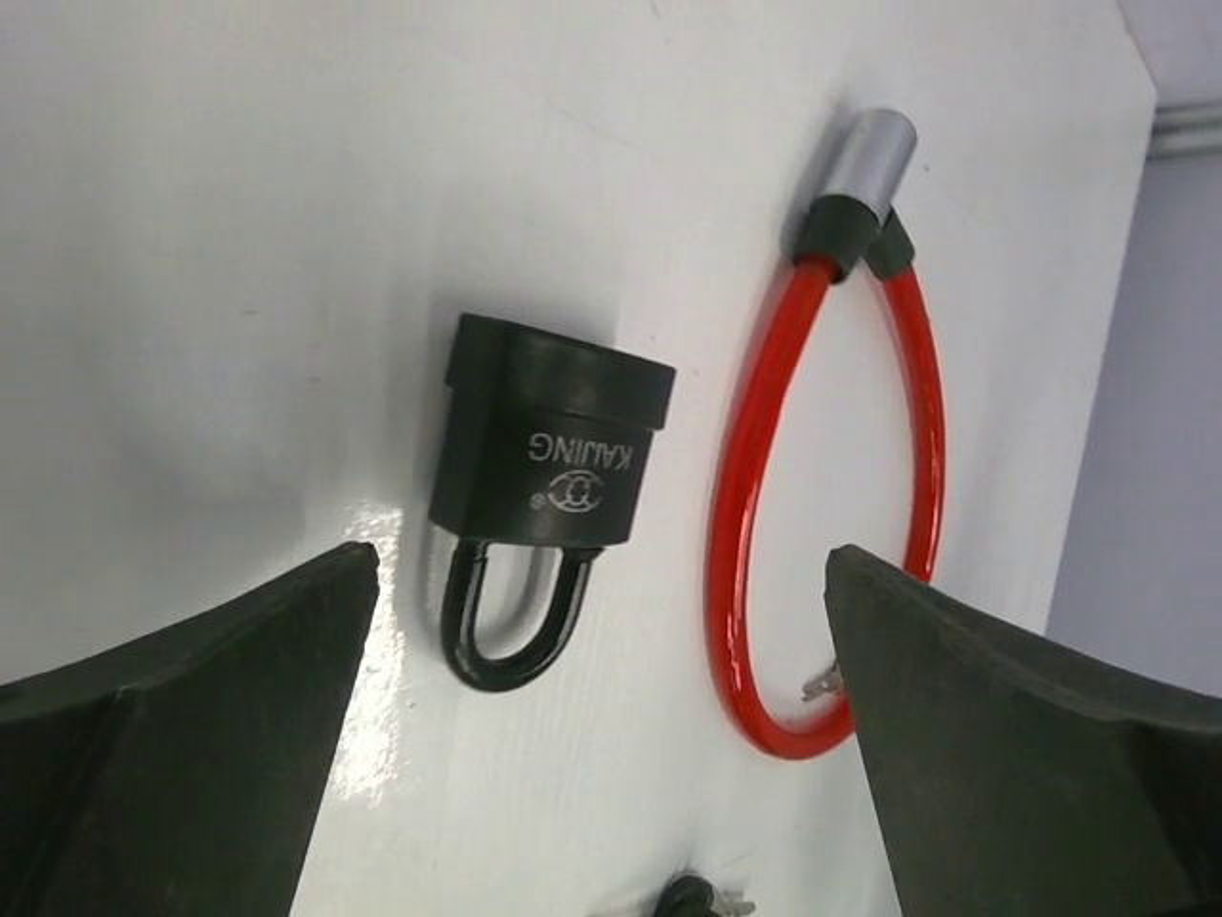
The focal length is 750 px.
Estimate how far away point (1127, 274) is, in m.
0.59
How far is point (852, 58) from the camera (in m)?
0.26
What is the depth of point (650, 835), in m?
0.26
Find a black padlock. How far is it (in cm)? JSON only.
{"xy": [554, 421], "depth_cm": 16.1}
